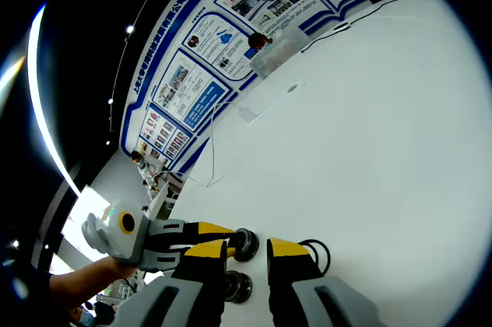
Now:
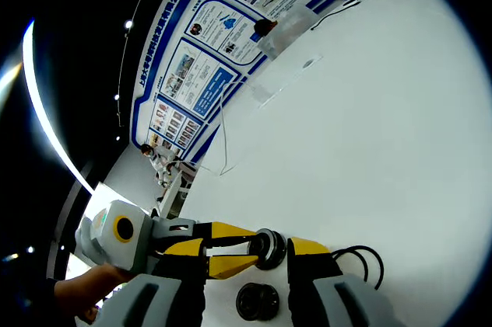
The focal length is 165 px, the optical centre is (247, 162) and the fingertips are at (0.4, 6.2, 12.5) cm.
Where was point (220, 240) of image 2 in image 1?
[205, 235]
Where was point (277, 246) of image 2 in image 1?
[251, 242]
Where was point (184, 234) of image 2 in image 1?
[176, 231]
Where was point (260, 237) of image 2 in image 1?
[238, 234]
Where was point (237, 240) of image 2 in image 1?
[218, 236]
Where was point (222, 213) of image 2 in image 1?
[208, 218]
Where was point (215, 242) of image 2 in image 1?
[200, 237]
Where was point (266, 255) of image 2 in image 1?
[242, 249]
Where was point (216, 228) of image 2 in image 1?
[202, 227]
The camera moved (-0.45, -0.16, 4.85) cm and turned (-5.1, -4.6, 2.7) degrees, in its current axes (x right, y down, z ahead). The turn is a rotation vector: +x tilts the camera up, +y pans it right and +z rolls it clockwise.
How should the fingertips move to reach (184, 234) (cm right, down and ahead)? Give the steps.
In image 1: (176, 231)
Lens distortion: too large to triangulate
Depth ≈ 16.0 cm
Right of the camera ≈ -6.9 cm
Down from the camera ≈ 8.0 cm
Offset = (right, down, depth) - fingertips = (-6.9, 8.0, 16.0) - (0.4, 6.2, 12.5) = (-7.3, 1.8, 3.5) cm
If I closed now, would that point be between the fingertips? no
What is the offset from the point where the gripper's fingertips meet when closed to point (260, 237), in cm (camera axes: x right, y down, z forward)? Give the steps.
In image 1: (238, 234)
Lens distortion: small
Without the rotation = (238, 234) rotated by (5.1, 4.6, -2.7) degrees = (254, 217)
Shift in y = 217 - 237 = -20 px
Pixels from centre = 217 - 162 = 55 px
Depth = (focal length · move down - pixels from centre · move ahead) / shift = (165 · (-0.16) - 55 · 4.85) / (-20) = (-26.4 - 266.75) / (-20) = -293.15 / (-20) = 14.7 cm
Right of the camera ≈ 1.3 cm
Down from the camera ≈ 7.2 cm
Offset = (right, down, depth) - fingertips = (1.3, 7.2, 14.7) - (0.4, 6.2, 12.5) = (0.9, 1.0, 2.2) cm
If I closed now, would that point be between the fingertips? no
